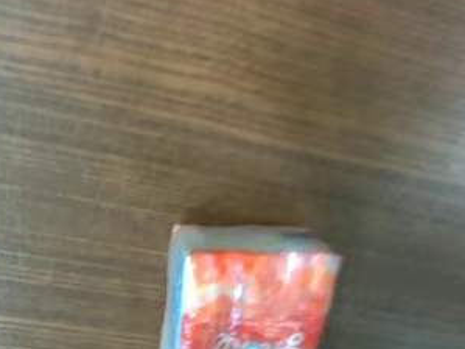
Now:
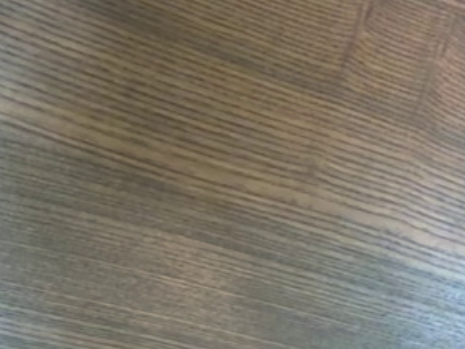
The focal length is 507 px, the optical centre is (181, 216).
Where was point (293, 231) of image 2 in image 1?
[80, 109]
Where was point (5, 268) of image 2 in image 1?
out of view
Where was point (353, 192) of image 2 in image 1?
[155, 52]
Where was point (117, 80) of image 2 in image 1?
out of view
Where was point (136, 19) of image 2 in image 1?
out of view
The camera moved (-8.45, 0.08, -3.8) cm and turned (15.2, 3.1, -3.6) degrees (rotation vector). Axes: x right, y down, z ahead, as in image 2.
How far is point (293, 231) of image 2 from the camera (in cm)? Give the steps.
Match in image 1: (80, 109)
Lens distortion: small
Corrected for the turn = (80, 109) rotated by (-15.2, -3.1, 3.6) degrees = (56, 238)
Parallax in x = 56 - 293 = -237 px
Pixels from centre = 56 - 181 = -125 px
Depth = (focal length × move right - pixels from centre × move ahead) / parallax = (507 × (-8.45) - (-125) × (-3.8)) / (-237) = (-4284.15 - 475) / (-237) = -4759.15 / (-237) = 20.1 cm
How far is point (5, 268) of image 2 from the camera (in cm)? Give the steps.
Match in image 1: out of view, so can't triangulate
Depth ≈ 18.5 cm
